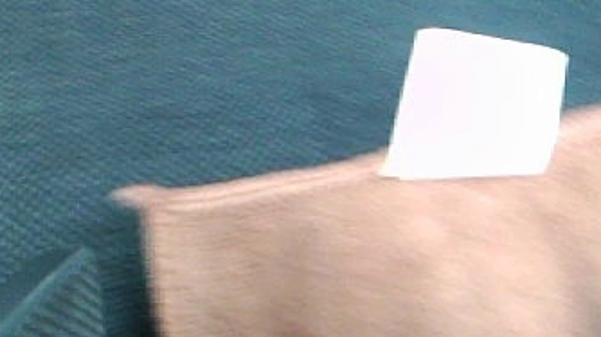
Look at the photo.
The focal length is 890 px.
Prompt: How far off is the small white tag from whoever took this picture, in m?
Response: Close to 0.214 meters.

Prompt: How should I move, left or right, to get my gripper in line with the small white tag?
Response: Hmm, right.

